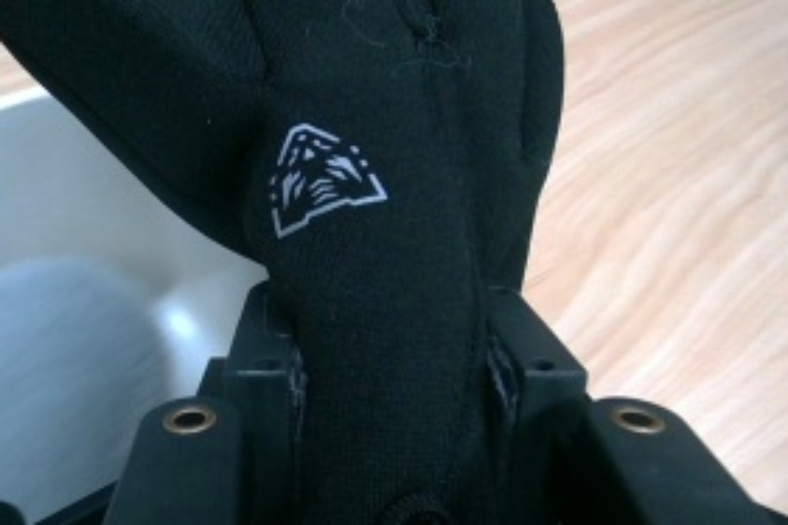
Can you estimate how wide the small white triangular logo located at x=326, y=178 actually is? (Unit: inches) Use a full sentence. Measured across, the small white triangular logo located at x=326, y=178 comes to 0.6 in.
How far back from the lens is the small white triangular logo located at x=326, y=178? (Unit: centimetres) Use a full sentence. The estimated depth of the small white triangular logo located at x=326, y=178 from the camera is 9.4 cm.
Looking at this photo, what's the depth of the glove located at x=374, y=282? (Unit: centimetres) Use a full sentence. From the viewpoint of this photo, the glove located at x=374, y=282 is 8.9 cm away.
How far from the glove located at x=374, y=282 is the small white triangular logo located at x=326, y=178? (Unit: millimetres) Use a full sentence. distance from the small white triangular logo located at x=326, y=178 to the glove located at x=374, y=282 is roughly 19 mm
